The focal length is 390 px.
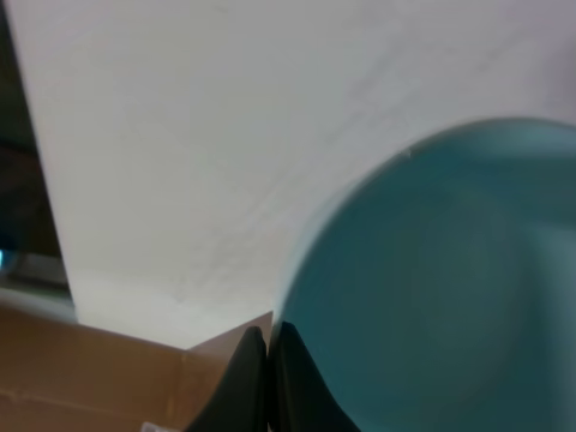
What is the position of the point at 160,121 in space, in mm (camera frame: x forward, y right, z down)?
(282, -95, -70)

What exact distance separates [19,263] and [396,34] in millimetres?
1244

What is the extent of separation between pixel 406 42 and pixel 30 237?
136.0 cm

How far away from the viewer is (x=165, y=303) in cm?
76.1

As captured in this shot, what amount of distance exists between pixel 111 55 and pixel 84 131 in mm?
97

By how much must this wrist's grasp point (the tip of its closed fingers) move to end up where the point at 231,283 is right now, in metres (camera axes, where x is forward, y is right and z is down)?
(0.483, -0.079, 0.067)

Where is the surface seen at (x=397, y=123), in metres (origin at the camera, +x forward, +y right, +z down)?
(0.250, 0.069, -0.059)

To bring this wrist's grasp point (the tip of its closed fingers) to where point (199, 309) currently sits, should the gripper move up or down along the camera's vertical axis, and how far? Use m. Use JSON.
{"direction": "down", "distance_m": 0.146}

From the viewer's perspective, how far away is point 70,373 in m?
1.111

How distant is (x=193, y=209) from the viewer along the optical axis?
39.3cm

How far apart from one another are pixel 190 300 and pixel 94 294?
0.260m

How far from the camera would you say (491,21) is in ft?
0.608

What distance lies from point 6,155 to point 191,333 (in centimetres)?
92.7

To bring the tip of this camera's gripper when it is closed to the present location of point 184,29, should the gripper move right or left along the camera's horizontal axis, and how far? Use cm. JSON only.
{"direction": "left", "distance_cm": 5.2}

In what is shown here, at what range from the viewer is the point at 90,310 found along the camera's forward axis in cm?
98.3

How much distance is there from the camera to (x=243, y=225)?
40.6 cm

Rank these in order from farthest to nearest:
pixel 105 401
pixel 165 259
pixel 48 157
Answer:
pixel 105 401
pixel 165 259
pixel 48 157

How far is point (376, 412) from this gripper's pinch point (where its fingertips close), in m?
0.064

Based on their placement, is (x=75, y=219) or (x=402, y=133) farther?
(x=75, y=219)

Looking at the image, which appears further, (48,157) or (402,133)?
(48,157)

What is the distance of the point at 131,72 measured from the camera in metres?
0.244

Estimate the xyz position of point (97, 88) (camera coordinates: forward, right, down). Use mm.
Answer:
(262, -133, -89)

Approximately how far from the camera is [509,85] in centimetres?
21.4

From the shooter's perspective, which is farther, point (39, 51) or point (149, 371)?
point (149, 371)

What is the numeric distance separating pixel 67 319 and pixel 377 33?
1.269 metres

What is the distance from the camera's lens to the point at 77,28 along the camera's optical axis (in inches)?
8.73

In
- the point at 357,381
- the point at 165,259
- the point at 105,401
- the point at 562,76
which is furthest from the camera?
the point at 105,401
